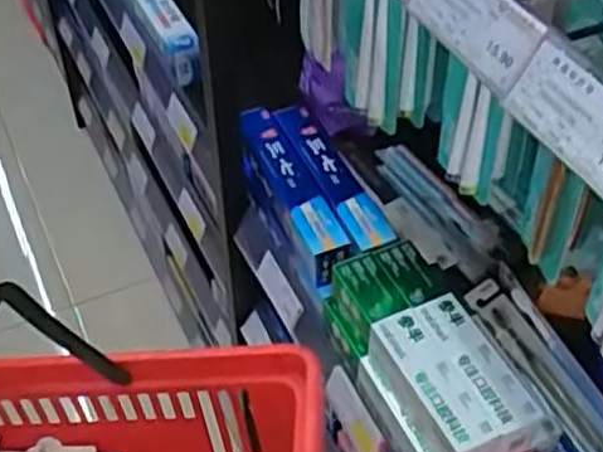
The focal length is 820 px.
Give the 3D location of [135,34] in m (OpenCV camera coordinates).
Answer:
(-0.245, -0.283, 1.236)

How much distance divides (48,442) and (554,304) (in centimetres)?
51.8

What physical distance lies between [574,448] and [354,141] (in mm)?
479

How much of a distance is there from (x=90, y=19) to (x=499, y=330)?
1034 mm

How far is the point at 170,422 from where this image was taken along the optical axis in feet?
2.133

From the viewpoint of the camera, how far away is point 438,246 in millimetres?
956

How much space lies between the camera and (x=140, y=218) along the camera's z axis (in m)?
1.819

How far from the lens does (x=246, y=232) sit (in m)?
0.978

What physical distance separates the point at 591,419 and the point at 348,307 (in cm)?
25.3

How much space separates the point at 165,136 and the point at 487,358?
29.33 inches

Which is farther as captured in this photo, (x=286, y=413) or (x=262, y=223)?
(x=262, y=223)

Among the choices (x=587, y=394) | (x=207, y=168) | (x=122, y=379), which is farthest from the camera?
(x=207, y=168)

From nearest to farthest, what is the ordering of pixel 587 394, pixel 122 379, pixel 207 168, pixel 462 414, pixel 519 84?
pixel 519 84, pixel 122 379, pixel 462 414, pixel 587 394, pixel 207 168

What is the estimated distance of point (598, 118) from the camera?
1.254ft

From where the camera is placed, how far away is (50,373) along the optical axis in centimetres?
63.4

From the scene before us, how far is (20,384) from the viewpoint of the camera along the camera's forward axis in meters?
0.638

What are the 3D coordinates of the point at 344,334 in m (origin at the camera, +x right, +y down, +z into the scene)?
(0.043, 0.108, 0.819)

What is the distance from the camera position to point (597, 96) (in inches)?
15.10

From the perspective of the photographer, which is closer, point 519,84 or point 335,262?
point 519,84

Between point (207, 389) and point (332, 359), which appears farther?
point (332, 359)

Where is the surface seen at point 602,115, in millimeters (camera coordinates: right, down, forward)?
(140, -51, 381)

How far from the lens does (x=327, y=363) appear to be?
85.8 centimetres

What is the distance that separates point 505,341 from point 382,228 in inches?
6.84
